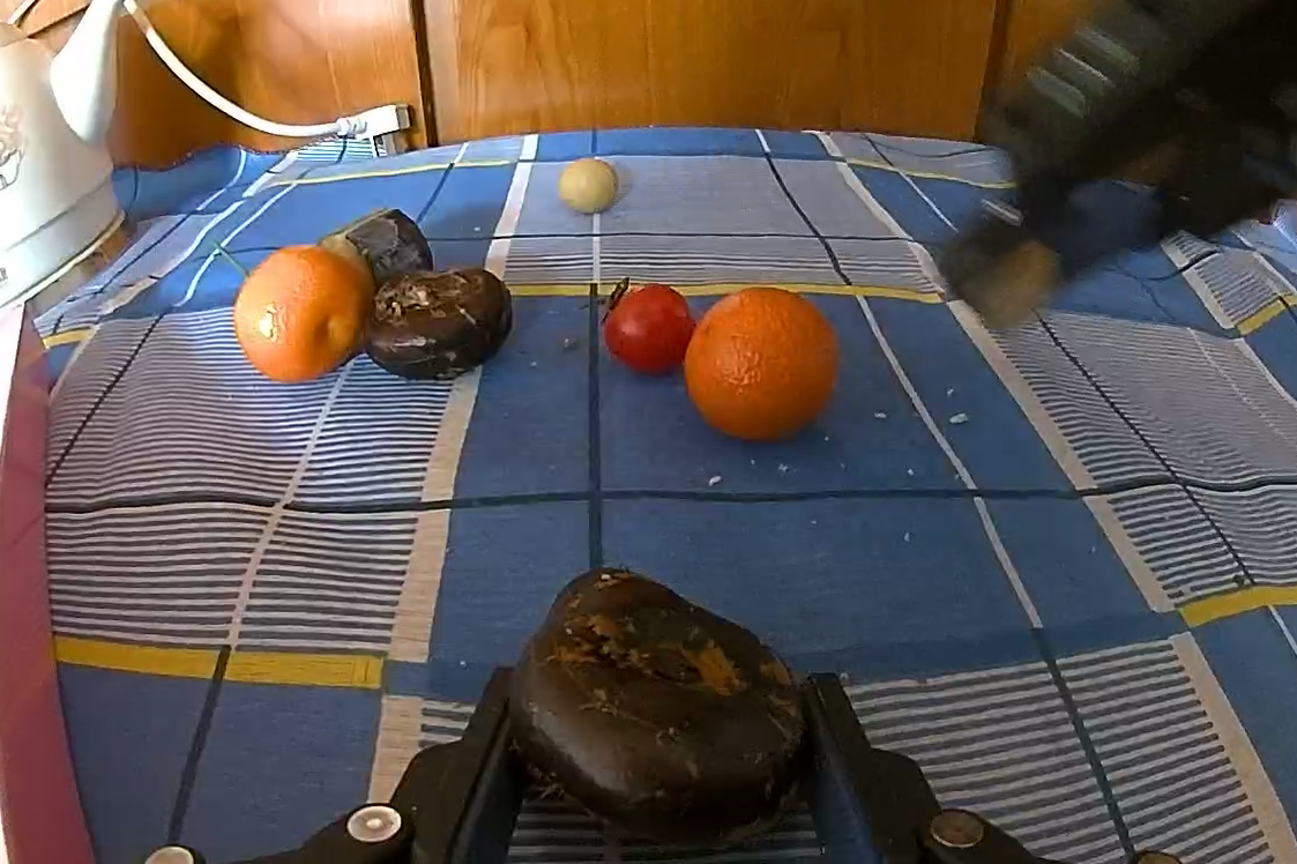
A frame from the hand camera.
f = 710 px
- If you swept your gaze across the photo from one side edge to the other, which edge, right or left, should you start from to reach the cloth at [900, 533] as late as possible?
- Left
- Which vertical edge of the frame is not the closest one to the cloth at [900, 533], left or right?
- Left
